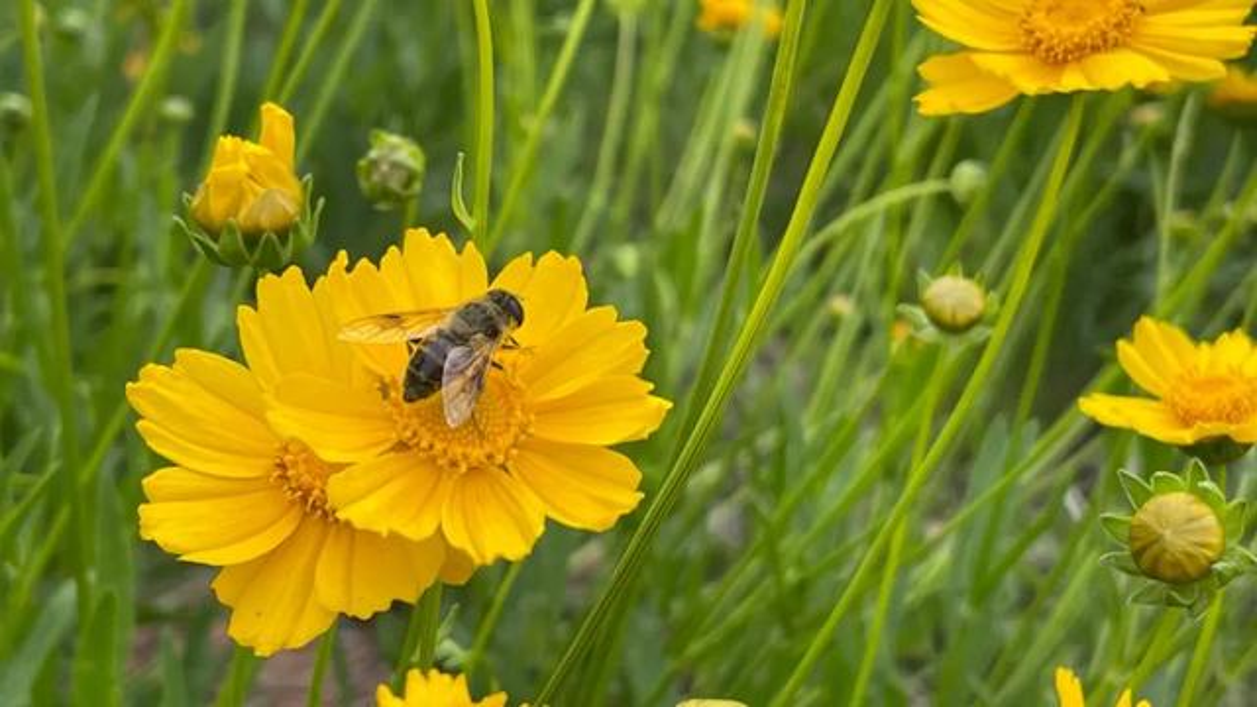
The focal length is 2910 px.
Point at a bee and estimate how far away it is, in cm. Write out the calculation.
Pixel: (446, 346)
Edges: (340, 338), (513, 340)
Size in pixels = sqrt((513 - 340)^2 + (340 - 338)^2) = 173 px
Physical size: about 1.9 cm
Depth = focal length * physical size / size in pixels = 2910 * 1.9 / 173 = 32.0 cm
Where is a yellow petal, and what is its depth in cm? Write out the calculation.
Pixel: (215, 517)
Edges: (140, 509), (297, 523)
Size in pixels = sqrt((297 - 140)^2 + (523 - 509)^2) = 158 px
Physical size: about 1.7 cm
Depth = focal length * physical size / size in pixels = 2910 * 1.7 / 158 = 31.3 cm
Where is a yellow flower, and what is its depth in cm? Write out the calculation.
Pixel: (507, 423)
Edges: (275, 395), (660, 419)
Size in pixels = sqrt((660 - 275)^2 + (419 - 395)^2) = 386 px
Physical size: about 4.2 cm
Depth = focal length * physical size / size in pixels = 2910 * 4.2 / 386 = 31.7 cm
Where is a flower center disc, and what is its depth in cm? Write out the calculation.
Pixel: (470, 435)
Edges: (397, 429), (531, 423)
Size in pixels = sqrt((531 - 397)^2 + (429 - 423)^2) = 134 px
Physical size: about 1.5 cm
Depth = focal length * physical size / size in pixels = 2910 * 1.5 / 134 = 32.6 cm
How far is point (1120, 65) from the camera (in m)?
0.365
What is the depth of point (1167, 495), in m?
0.347
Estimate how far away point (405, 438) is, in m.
0.320
